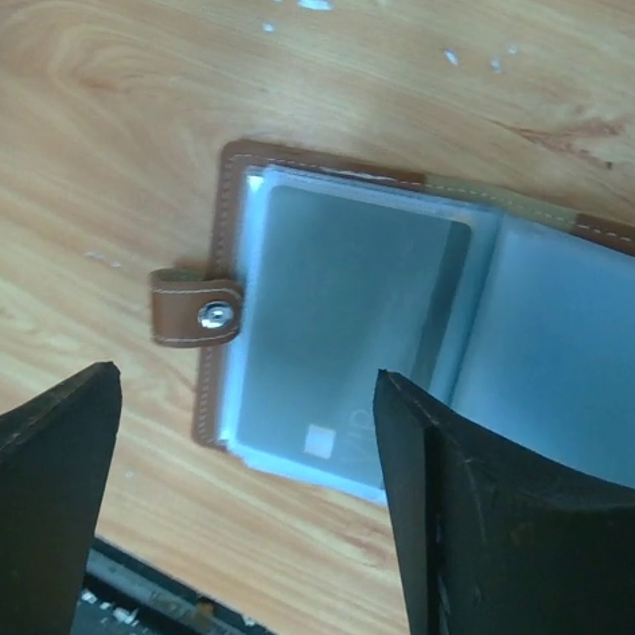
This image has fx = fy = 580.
the card holder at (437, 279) camera range:
15.0 centimetres.
the card holder left/right of gripper:
Right.
